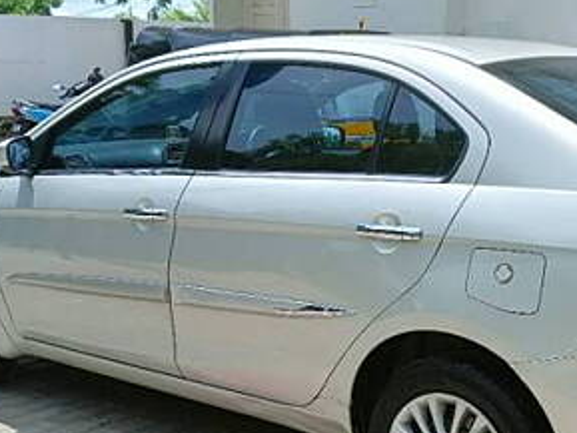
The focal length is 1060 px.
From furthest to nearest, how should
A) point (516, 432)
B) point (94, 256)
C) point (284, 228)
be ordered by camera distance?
point (94, 256) → point (284, 228) → point (516, 432)

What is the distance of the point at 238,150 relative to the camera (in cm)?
413

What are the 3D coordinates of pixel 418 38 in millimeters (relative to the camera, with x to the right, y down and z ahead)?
(489, -664, 4007)

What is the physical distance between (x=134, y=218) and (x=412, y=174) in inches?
51.5

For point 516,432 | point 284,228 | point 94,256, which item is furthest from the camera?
point 94,256

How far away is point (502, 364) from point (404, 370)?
37 cm

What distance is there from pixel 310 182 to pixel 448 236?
673 millimetres

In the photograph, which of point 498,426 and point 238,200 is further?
point 238,200

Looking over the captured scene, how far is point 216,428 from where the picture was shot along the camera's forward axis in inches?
188

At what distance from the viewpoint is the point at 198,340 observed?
4.13 m

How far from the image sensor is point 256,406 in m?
4.02

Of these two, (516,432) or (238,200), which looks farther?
(238,200)

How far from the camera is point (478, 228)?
10.6 feet

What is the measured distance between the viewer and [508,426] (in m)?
3.15

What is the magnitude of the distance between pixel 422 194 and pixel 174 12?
2508cm

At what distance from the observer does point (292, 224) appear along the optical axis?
3741 millimetres

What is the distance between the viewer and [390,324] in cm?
344

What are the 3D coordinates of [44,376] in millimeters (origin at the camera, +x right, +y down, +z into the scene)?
(-1282, 848, 5684)

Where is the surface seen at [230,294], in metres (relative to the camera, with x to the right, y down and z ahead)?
(-0.21, 0.29, 3.97)

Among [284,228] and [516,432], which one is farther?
[284,228]

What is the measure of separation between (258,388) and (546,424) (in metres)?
1.21

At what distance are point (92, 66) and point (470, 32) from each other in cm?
1475

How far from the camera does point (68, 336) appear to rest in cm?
478
